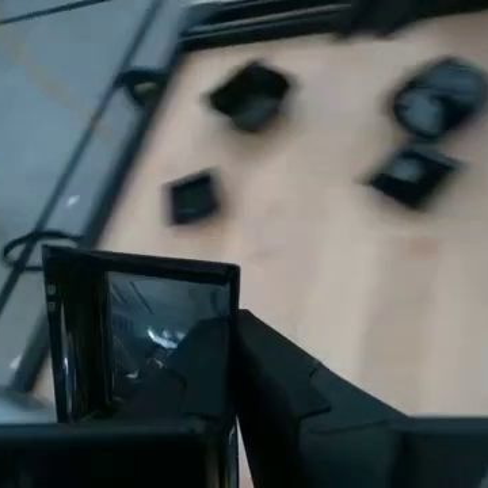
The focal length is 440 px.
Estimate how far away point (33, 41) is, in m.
2.936
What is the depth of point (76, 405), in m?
0.123
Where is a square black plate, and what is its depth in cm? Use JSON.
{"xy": [411, 175], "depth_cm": 39.6}
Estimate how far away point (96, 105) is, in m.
2.253
